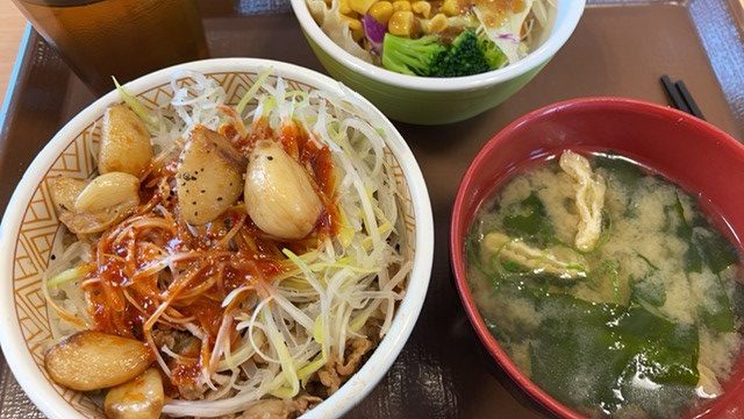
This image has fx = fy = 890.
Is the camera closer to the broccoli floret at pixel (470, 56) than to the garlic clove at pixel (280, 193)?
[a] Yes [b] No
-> b
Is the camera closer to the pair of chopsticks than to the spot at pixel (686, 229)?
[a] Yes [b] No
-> b
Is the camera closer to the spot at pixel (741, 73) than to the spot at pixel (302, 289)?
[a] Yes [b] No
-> b
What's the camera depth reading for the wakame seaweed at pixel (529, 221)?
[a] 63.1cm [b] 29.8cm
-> b
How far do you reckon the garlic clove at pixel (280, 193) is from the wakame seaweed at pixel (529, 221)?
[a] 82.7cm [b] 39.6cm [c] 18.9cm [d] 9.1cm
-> d
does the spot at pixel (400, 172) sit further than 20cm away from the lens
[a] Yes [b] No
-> a
